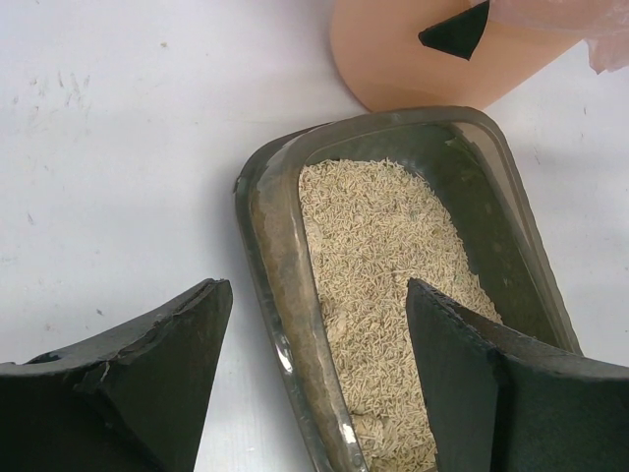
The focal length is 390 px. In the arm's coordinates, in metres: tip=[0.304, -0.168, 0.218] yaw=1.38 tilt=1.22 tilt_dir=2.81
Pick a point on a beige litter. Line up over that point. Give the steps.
Beige litter: pixel (380, 231)
Spot straight below the gripper: (234, 328)
Offset right in the picture ~ 0.134 m
Offset up in the picture ~ 0.098 m
Picture right, in the arm's axes = (cos(yaw), sin(yaw)) = (cos(1.38), sin(1.38)) = (0.190, 0.982)
Picture up, in the arm's axes = (-sin(yaw), cos(yaw)) = (-0.982, 0.190)
Move = offset right * picture right + offset up * picture up = 0.134 * (0.190, 0.982) + 0.098 * (-0.982, 0.190) = (-0.071, 0.150) m
Target = tip + move = (0.304, -0.168) + (-0.071, 0.150) = (0.233, -0.018) m
Length of the move = sqrt((-0.071)**2 + 0.150**2) = 0.166 m
Lined up before the move (within 0.02 m)? 0.166 >= 0.02, so no
